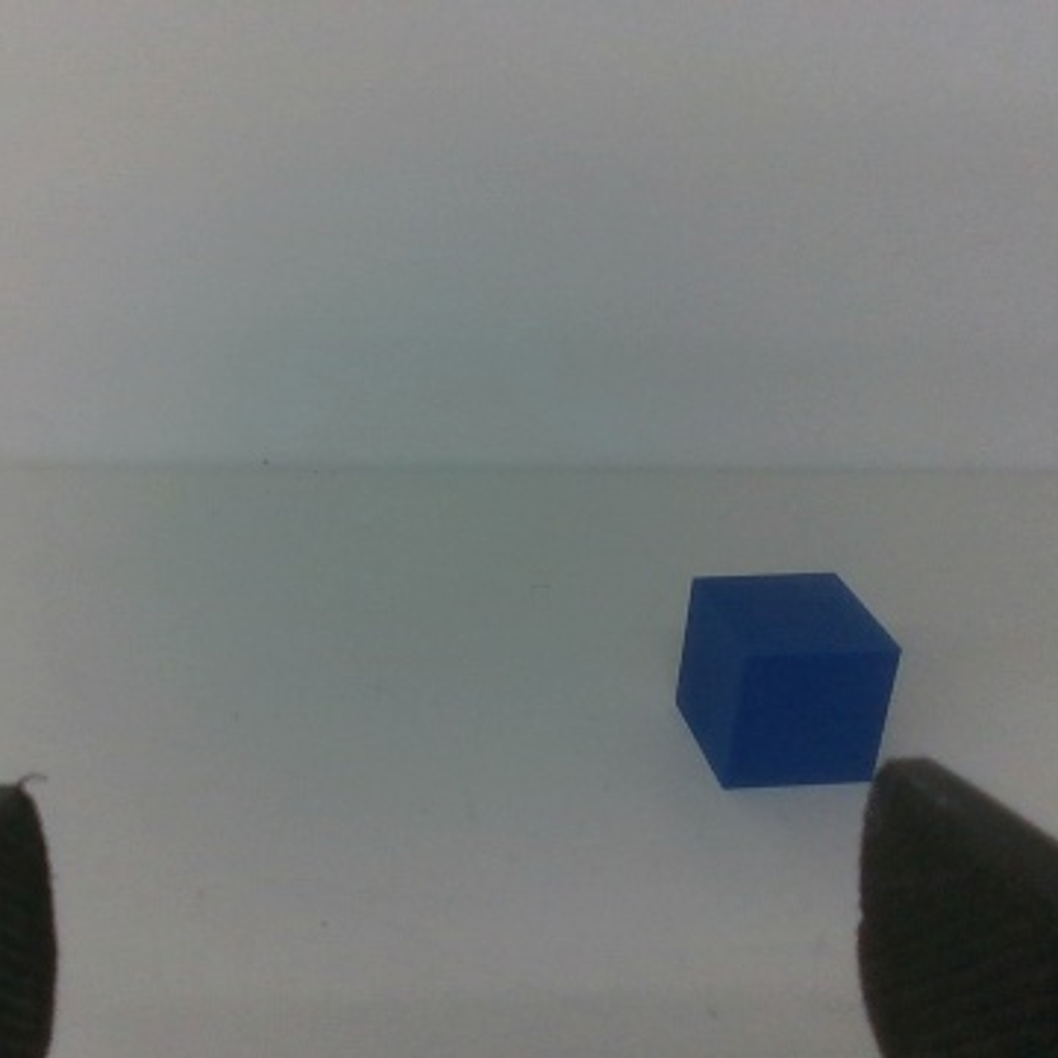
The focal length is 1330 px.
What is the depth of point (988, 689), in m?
0.489
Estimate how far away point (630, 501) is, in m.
0.623
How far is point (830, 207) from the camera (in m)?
0.599
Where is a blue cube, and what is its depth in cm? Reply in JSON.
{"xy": [786, 677], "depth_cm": 41.2}
